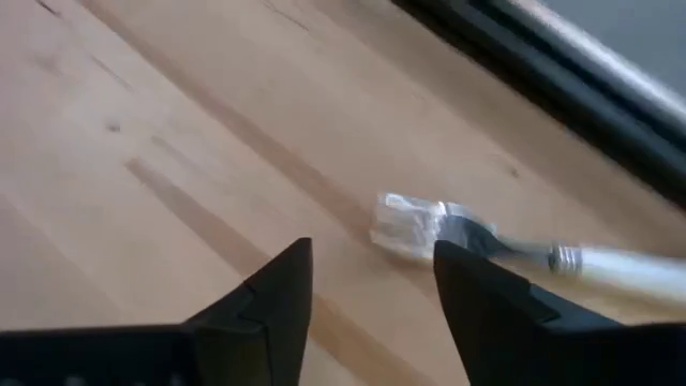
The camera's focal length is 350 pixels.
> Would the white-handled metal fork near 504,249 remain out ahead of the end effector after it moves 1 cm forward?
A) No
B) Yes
B)
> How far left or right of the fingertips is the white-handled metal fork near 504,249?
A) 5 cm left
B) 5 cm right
B)
